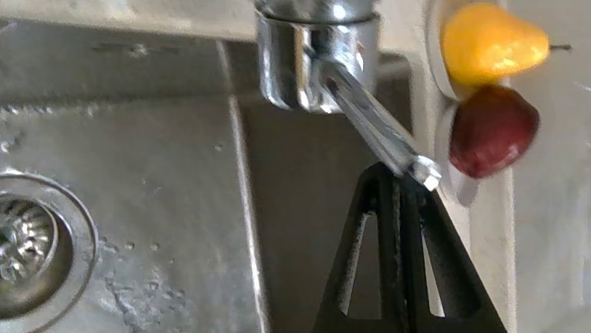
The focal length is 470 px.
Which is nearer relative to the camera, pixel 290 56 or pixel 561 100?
pixel 290 56

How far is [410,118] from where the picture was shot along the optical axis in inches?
17.31

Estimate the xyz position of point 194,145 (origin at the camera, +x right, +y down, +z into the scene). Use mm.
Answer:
(-104, -22, 509)

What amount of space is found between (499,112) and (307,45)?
30.8 centimetres

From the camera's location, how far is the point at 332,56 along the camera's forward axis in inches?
6.86

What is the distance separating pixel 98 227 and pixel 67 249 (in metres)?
0.030

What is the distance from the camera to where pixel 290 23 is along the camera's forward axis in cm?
17.5

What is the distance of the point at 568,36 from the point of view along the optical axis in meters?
0.450

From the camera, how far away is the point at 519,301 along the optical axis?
1.661ft

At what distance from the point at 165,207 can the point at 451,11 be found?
1.110ft

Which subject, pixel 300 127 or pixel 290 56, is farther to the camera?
pixel 300 127

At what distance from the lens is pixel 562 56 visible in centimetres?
45.5

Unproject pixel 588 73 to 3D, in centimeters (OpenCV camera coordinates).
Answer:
(28.9, -9.3, 44.2)

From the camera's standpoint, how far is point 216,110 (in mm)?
531

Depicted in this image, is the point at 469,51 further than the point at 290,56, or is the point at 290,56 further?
the point at 469,51

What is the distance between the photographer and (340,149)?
1.592ft

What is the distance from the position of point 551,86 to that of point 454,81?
112 millimetres
